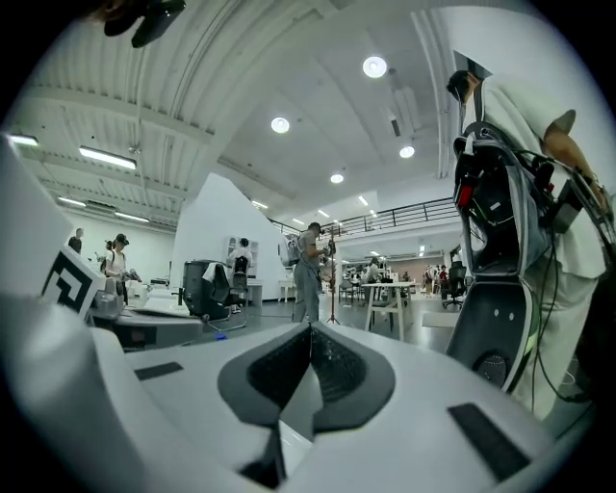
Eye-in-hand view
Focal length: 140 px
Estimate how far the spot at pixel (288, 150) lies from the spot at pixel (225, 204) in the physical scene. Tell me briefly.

That's roughly 9.8 feet.

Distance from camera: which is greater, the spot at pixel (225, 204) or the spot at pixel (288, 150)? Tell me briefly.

The spot at pixel (288, 150) is the more distant one.

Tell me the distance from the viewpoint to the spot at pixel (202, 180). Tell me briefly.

Close to 6.6 feet.

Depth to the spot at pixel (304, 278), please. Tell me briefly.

Roughly 6.5 feet from the viewpoint.

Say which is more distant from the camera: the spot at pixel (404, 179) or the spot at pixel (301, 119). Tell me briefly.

It's the spot at pixel (404, 179).

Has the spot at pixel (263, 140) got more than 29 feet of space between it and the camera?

nope

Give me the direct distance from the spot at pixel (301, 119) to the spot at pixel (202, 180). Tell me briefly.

Approximately 11.2 feet.

